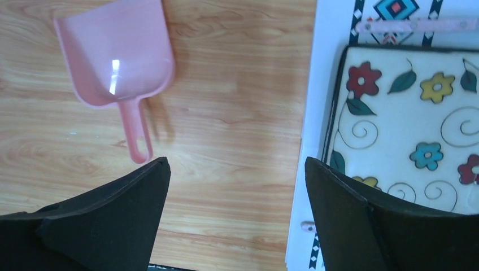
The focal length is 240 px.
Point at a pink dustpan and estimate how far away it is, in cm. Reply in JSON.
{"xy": [113, 39], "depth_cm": 30.9}
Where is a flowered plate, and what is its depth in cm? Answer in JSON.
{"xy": [403, 138], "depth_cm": 28.4}
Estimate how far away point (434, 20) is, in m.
0.252
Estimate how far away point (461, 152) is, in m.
0.279
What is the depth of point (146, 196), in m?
0.112
